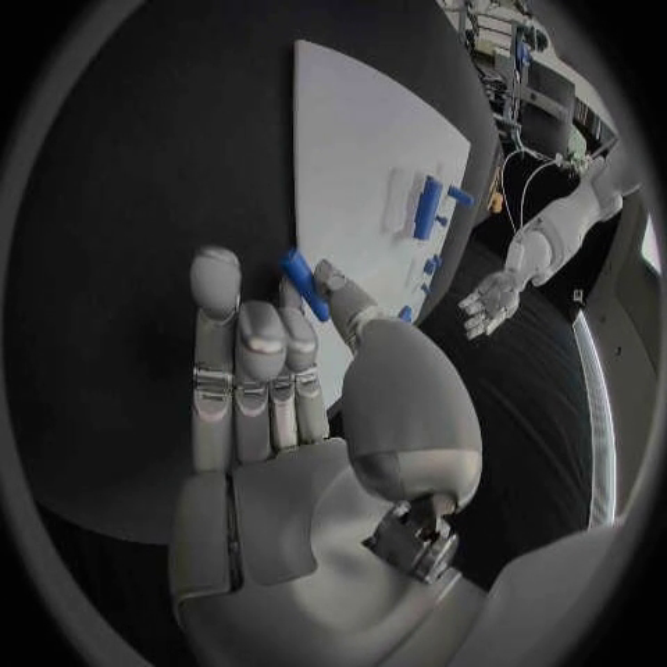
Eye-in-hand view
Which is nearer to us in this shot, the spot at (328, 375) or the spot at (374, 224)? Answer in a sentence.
Out of the spot at (328, 375) and the spot at (374, 224), closest to the camera is the spot at (374, 224).

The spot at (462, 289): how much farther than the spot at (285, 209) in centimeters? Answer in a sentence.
In this image, the spot at (462, 289) is behind the spot at (285, 209) by roughly 121.2 cm.

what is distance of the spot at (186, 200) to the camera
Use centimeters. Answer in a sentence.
From where the picture was taken, the spot at (186, 200) is about 7.4 cm away.

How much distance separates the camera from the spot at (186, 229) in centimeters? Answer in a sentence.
The spot at (186, 229) lies at roughly 8.2 cm from the camera.

